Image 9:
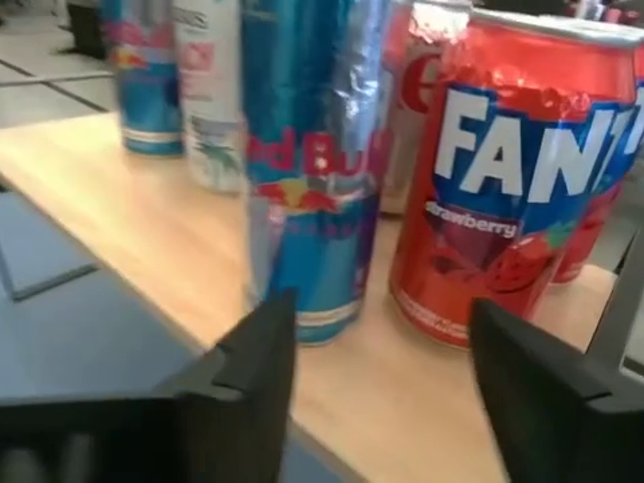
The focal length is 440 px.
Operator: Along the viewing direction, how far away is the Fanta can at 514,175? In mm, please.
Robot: about 136 millimeters
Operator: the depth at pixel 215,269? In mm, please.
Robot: about 217 millimeters
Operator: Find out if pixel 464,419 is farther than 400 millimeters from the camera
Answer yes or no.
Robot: no
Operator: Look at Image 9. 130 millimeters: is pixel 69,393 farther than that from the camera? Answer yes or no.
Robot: yes
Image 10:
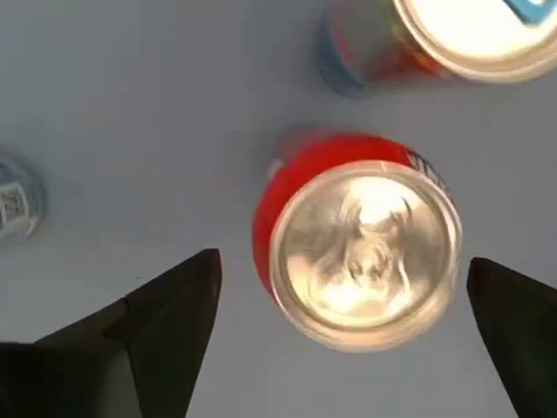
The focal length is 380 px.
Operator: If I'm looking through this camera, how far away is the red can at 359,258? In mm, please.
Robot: about 100 millimeters
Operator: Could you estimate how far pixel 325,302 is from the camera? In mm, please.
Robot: about 101 millimeters
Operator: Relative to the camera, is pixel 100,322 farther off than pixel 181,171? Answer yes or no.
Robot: no
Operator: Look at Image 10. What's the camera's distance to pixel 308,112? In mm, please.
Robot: about 204 millimeters
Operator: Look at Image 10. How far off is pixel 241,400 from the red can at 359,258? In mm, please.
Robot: about 182 millimeters
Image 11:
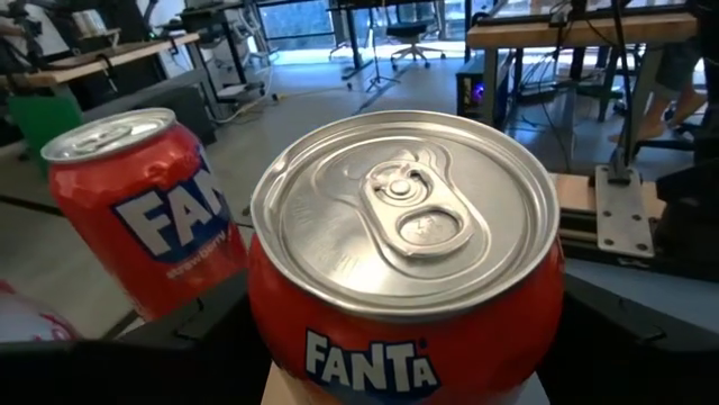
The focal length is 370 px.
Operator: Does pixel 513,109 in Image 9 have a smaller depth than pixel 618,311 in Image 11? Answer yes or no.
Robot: no
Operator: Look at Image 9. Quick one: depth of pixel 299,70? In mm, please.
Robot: about 123 millimeters
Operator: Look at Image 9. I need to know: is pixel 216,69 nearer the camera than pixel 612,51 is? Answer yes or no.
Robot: no
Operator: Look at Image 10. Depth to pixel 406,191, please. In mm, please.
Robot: about 97 millimeters
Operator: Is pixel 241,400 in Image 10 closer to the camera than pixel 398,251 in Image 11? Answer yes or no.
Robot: no
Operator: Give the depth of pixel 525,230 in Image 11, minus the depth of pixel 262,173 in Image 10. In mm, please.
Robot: -148 millimeters
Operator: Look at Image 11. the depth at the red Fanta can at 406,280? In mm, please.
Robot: about 57 millimeters
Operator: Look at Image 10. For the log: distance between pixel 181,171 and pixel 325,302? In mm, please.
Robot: about 135 millimeters
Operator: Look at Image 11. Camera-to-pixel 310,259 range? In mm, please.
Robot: about 61 millimeters
